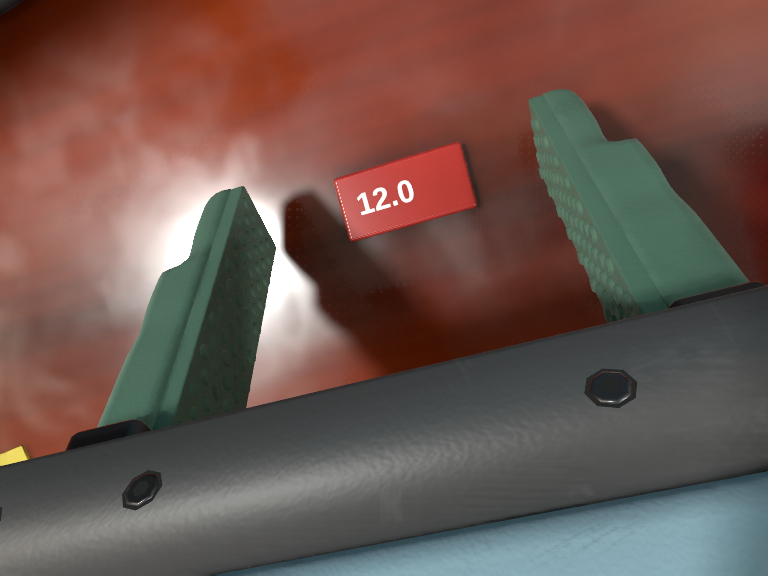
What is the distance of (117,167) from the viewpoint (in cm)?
18.1

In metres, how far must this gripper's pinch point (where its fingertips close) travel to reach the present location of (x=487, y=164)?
0.030

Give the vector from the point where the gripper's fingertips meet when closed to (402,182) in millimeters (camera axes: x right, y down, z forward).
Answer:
(3, -1, 14)

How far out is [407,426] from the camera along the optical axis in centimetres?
6.3

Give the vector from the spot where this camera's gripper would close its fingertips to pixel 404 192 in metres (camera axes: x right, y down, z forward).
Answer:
(0.003, 0.001, 0.015)

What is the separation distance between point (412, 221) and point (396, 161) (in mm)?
17

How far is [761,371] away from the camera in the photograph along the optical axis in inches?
2.17

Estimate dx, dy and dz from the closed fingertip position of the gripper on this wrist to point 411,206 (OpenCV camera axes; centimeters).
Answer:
(0.5, 0.5, 1.5)

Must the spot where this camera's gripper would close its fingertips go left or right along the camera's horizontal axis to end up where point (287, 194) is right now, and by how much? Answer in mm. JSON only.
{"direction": "left", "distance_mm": 29}

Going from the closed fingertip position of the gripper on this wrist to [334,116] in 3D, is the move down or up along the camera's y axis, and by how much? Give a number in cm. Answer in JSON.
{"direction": "up", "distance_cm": 2.1}

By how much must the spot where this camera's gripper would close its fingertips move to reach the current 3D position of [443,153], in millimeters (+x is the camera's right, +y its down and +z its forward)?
(14, -9, 12)

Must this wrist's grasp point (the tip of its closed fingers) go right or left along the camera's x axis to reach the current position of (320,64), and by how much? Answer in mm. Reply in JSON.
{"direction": "left", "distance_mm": 20}

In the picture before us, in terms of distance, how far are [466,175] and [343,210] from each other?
34 millimetres

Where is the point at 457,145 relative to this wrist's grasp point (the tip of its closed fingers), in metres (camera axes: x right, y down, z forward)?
(0.017, -0.011, 0.012)

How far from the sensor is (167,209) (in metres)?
0.180

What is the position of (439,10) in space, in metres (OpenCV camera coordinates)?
(0.015, -0.074, 0.163)

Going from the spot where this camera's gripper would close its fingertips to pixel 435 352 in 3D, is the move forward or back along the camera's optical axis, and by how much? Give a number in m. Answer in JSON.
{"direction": "forward", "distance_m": 0.022}

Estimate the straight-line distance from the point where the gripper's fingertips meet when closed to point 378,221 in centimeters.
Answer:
1.9

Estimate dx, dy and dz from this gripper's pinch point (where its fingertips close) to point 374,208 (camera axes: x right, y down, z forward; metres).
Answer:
(-0.005, 0.005, 0.017)

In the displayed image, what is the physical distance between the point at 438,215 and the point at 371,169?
22 mm
